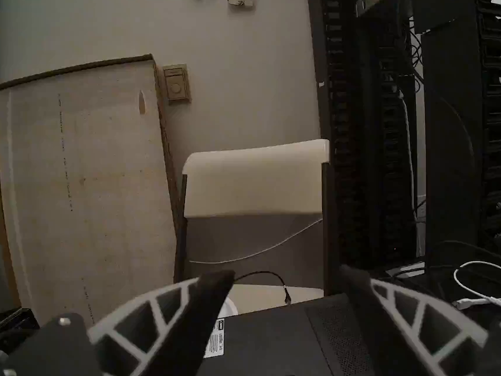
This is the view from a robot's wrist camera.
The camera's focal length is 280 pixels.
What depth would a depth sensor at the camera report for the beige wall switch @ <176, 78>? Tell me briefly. The beige wall switch @ <176, 78> sits about 1004 mm away.
